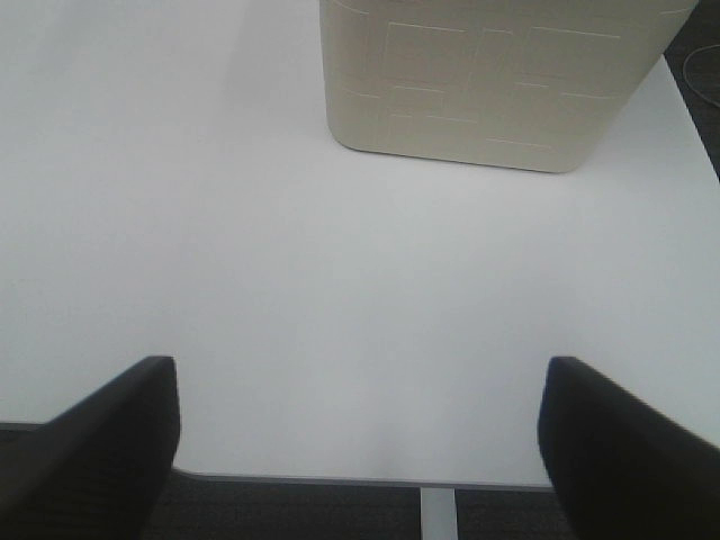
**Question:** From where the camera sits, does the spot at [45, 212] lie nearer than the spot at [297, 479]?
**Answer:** No

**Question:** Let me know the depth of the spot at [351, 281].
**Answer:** About 400 mm

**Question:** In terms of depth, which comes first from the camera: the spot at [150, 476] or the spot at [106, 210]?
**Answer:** The spot at [150, 476]

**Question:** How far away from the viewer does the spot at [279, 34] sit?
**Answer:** About 572 mm

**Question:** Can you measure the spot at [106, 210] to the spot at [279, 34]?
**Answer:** About 261 mm

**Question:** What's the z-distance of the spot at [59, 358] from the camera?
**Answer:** About 360 mm

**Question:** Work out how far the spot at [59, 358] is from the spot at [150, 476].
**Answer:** About 298 mm

